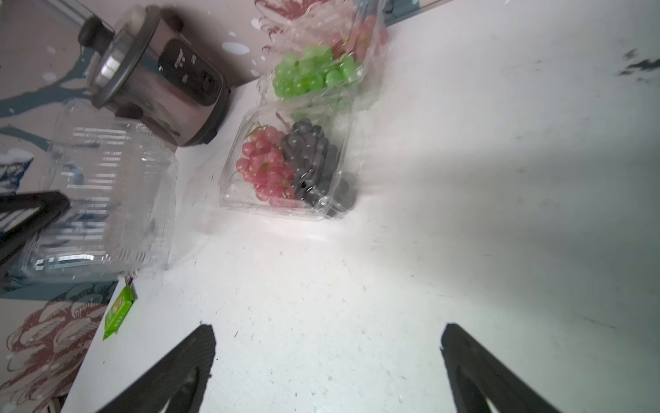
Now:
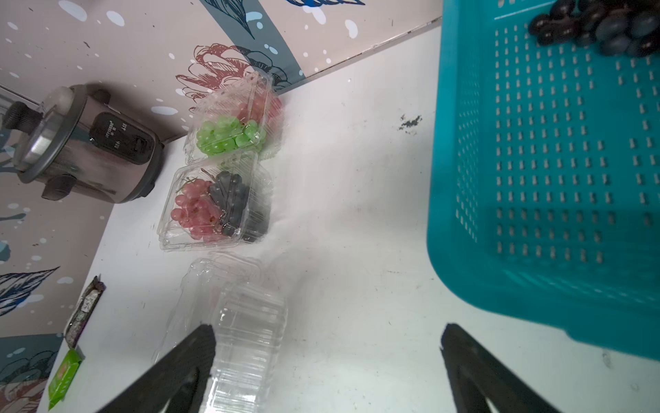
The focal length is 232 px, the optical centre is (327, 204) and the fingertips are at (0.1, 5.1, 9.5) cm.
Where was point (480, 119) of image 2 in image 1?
out of view
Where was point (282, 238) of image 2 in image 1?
[374, 221]
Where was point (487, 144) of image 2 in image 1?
out of view
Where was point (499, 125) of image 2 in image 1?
out of view
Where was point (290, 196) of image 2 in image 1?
[391, 163]
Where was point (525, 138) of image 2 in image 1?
out of view
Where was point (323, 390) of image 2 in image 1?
out of view
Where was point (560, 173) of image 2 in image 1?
out of view
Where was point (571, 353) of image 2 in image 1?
out of view
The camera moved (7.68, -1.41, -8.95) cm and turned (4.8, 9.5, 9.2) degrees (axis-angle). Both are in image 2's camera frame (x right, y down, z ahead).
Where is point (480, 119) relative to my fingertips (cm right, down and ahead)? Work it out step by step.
Match in image 1: out of view, so can't triangulate
Depth ≈ 24.3 cm
Right of the camera ≈ 16.0 cm
Down from the camera ≈ -8.2 cm
Offset = (right, down, depth) - fingertips = (16.0, -8.2, 24.3) - (0.1, 5.1, 9.5) = (15.9, -13.3, 14.8) cm
Between the fingers? no
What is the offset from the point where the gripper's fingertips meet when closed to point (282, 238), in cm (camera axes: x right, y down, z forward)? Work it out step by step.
Match in image 1: (374, 221)
Lens distortion: small
With the camera's turn undone = (374, 221) rotated by (-4.8, -9.5, -9.2) degrees = (339, 236)
Disparity in x = 339 - 282 = 57 px
Pixels from centre = 339 - 327 = 12 px
Depth = (focal length * move right - pixels from centre * move ahead) / disparity = (232 * 7.68 - 12 * (-8.95)) / 57 = (1781.76 - (-107.4)) / 57 = 1889.16 / 57 = 33.1 cm
Right of the camera ≈ -6.6 cm
Down from the camera ≈ 4.6 cm
Offset = (right, down, depth) - fingertips = (-6.6, 4.6, 33.1) - (0.1, 5.1, 9.5) = (-6.7, -0.5, 23.6) cm
Between the fingers? no
